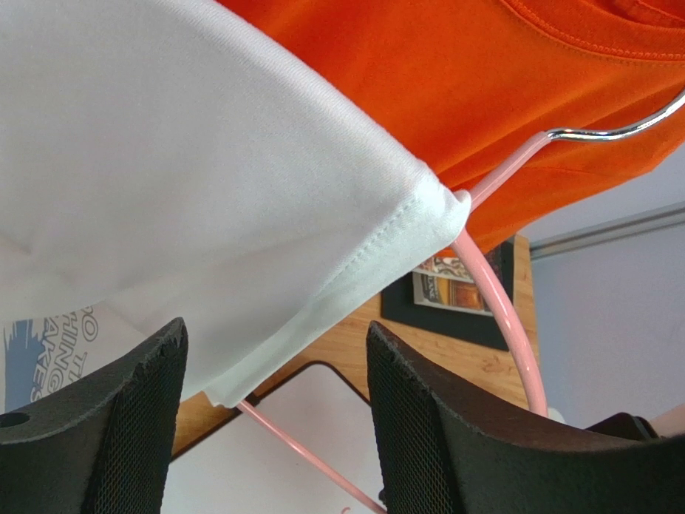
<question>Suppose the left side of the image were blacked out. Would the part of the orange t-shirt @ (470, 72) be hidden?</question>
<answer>No</answer>
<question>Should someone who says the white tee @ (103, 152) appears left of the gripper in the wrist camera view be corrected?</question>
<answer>No</answer>
